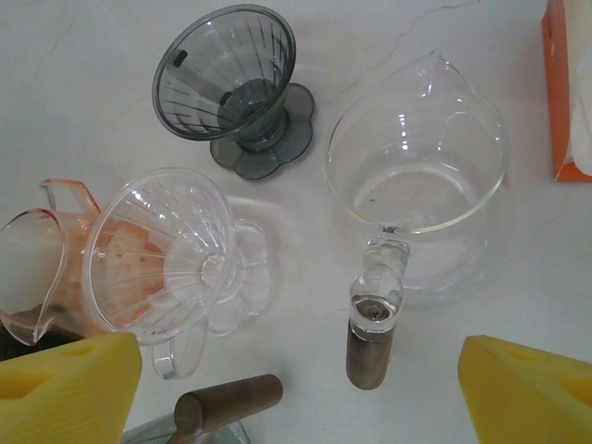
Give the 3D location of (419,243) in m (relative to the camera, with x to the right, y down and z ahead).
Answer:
(0.085, 0.015, 0.246)

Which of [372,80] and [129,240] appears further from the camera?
[372,80]

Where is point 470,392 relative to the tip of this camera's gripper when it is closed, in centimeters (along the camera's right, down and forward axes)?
(4.2, 0.8, -0.5)

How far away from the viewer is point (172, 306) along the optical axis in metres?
0.25

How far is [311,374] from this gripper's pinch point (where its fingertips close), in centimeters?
16.5

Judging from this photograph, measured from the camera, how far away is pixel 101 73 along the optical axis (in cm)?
41.2

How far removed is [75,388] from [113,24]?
19.16 inches

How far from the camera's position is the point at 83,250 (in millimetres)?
245

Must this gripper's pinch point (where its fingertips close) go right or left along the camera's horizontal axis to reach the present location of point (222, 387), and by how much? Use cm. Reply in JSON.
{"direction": "left", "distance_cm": 3.9}

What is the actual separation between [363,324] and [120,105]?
35.9 centimetres

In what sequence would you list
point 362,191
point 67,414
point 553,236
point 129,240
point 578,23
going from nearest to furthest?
point 67,414 → point 578,23 → point 553,236 → point 129,240 → point 362,191

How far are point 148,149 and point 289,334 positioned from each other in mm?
226

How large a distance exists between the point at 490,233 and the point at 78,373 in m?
0.24

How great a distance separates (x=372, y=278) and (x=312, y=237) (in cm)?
12.6

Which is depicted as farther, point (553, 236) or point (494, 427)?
point (553, 236)

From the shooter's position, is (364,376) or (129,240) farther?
(129,240)

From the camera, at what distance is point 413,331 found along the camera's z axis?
0.23 m

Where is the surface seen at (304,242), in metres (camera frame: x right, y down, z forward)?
(0.008, 0.016, 0.273)

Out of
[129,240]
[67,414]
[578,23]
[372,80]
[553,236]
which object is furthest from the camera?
[372,80]

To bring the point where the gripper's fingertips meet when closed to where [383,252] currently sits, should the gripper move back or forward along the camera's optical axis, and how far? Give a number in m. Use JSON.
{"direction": "forward", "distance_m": 0.060}

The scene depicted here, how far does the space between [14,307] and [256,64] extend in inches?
9.16

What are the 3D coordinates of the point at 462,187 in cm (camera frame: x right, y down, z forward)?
(11.5, -2.4, 24.8)

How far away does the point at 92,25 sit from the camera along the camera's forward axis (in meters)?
0.45

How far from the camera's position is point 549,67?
0.24m

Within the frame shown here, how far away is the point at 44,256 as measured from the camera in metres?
0.24

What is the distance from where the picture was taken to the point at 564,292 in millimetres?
212

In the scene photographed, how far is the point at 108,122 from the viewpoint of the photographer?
0.38 meters
